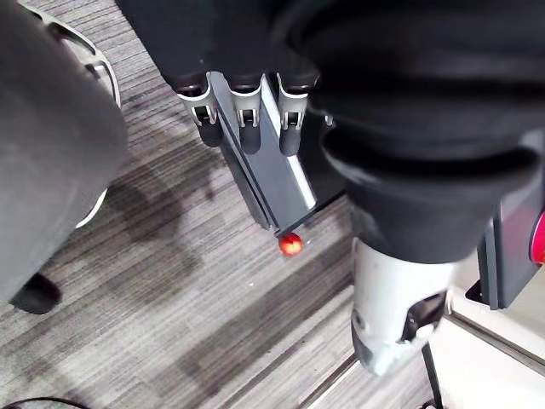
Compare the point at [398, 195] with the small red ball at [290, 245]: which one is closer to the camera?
the point at [398, 195]
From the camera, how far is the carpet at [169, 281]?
60.8 centimetres
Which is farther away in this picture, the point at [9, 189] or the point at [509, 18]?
the point at [9, 189]
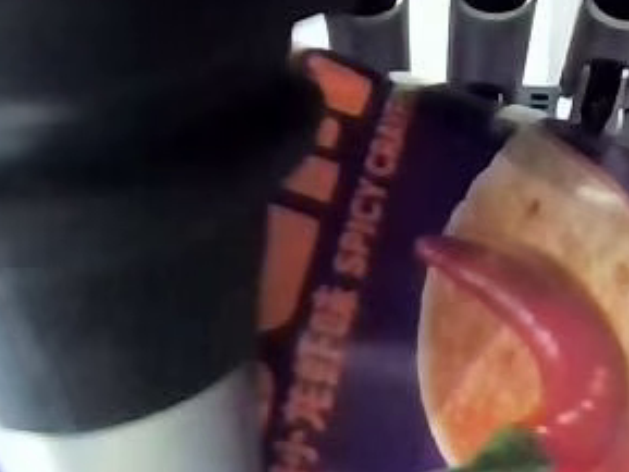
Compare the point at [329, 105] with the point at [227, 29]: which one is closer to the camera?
the point at [227, 29]
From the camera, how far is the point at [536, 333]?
8.4 centimetres
